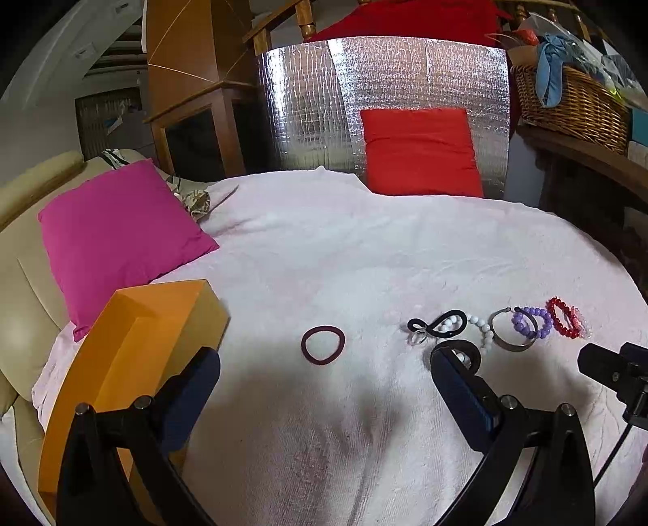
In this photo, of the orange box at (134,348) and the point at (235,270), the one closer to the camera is the orange box at (134,348).
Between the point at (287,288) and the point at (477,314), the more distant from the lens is the point at (287,288).
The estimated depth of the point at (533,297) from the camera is 24.6 cm.
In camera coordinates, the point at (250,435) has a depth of 17.6 cm.
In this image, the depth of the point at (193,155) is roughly 81.3 cm.
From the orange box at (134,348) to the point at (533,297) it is 55.3 cm.
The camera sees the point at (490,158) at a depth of 73.7 cm.
